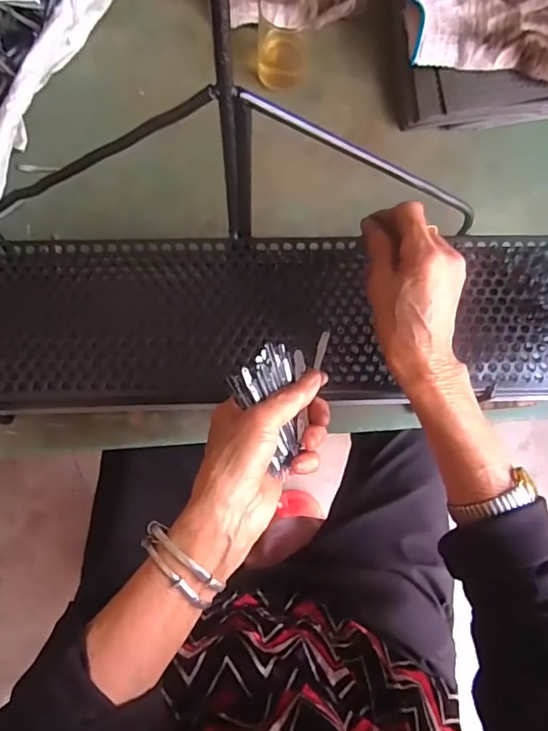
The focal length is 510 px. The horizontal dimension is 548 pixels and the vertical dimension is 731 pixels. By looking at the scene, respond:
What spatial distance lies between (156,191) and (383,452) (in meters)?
0.375

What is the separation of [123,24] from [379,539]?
0.632 meters

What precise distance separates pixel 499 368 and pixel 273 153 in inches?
13.04

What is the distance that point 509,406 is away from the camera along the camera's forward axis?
0.503 meters

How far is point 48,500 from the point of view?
3.293ft

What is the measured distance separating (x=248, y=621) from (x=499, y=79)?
0.597 m

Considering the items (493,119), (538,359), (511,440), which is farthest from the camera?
(511,440)

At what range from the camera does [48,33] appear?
0.525 metres

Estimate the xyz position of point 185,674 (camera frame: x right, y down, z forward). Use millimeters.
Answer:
(-67, 233, 370)

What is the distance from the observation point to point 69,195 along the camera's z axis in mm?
534

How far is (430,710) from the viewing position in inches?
15.67

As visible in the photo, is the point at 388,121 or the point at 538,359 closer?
the point at 538,359

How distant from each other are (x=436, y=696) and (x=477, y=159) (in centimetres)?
54.1

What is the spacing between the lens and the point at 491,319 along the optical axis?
45.1 centimetres

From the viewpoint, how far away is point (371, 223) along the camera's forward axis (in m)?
0.413

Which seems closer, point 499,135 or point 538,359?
point 538,359

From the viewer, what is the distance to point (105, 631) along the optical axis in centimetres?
30.1

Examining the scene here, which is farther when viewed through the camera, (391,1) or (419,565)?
(391,1)

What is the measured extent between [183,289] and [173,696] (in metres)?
0.322

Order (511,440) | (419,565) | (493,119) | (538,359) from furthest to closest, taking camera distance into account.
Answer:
(511,440), (493,119), (419,565), (538,359)

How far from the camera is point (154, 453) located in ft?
1.854

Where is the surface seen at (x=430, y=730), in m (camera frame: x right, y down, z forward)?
(0.122, 0.285, 0.381)

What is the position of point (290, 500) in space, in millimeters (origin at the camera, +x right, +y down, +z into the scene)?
(33, 276, 1021)
